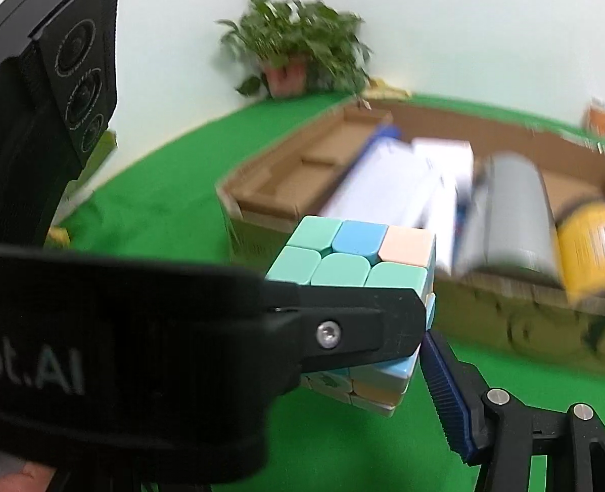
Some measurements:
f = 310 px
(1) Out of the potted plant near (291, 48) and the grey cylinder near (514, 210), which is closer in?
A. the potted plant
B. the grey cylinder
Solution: B. the grey cylinder
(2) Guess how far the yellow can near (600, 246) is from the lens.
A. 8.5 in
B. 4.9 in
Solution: B. 4.9 in
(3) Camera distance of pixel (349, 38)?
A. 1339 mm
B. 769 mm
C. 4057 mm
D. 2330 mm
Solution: B. 769 mm
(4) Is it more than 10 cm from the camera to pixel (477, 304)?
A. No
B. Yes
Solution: B. Yes
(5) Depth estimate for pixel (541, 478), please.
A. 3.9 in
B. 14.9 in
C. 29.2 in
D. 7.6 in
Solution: A. 3.9 in
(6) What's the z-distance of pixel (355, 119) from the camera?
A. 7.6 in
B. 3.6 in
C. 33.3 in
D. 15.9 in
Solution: D. 15.9 in
